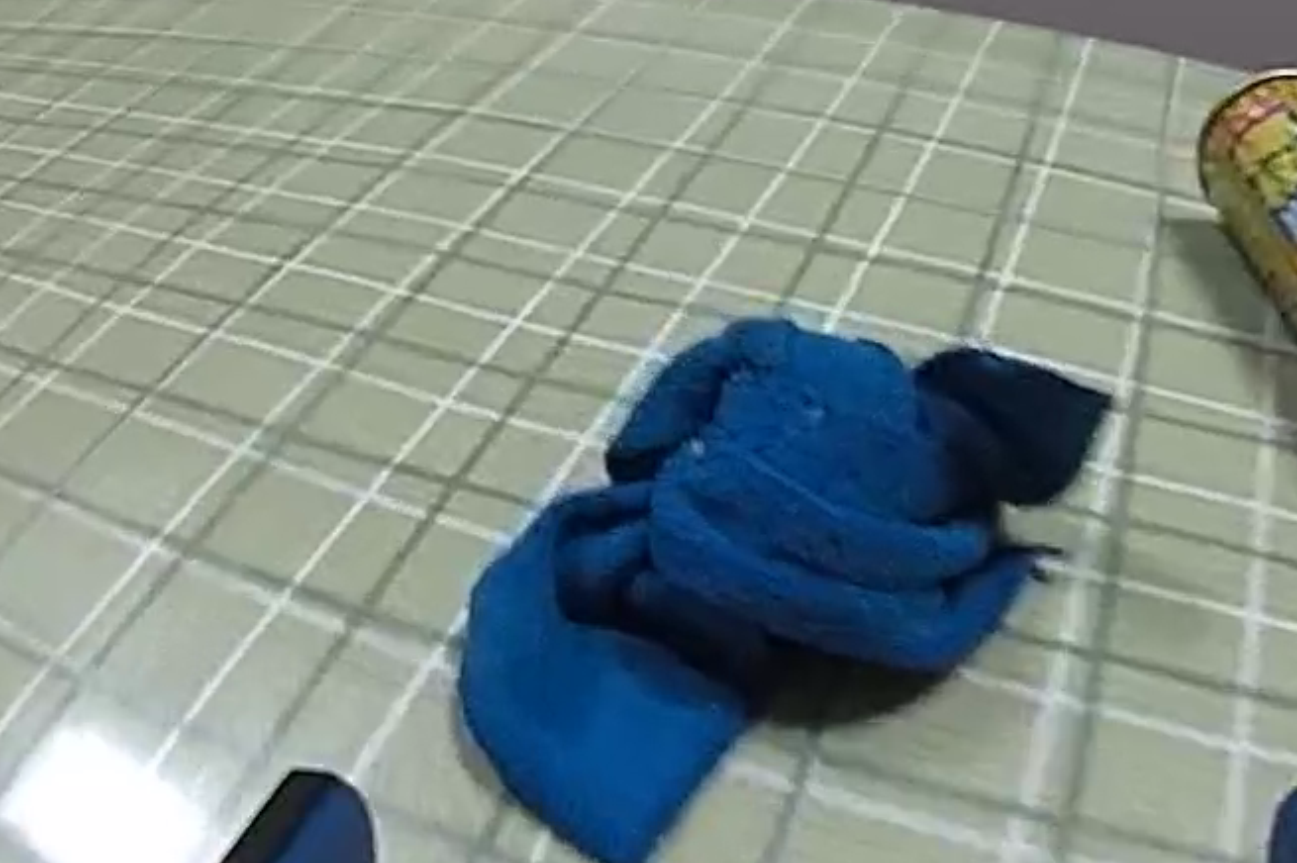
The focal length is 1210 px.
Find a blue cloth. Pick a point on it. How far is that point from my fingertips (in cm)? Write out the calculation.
Where the fingertips would meet: pixel (805, 771), depth ≈ 13.1 cm
Blue cloth: pixel (804, 495), depth ≈ 19.7 cm
Forward = object depth − fingertip depth = 19.7 − 13.1 = 6.6 cm
Right of the fingertips ≈ 0.0 cm
Down from the fingertips ≈ -2.8 cm
Straight-line distance = √(forward² + right² + down²) = √(6.6² + 0.0² + (-2.8)²) = 7.2 cm
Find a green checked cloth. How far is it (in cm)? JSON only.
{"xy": [12, 434], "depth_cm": 25.4}
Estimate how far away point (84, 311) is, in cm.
29.2
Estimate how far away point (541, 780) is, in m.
0.191
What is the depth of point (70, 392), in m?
0.266
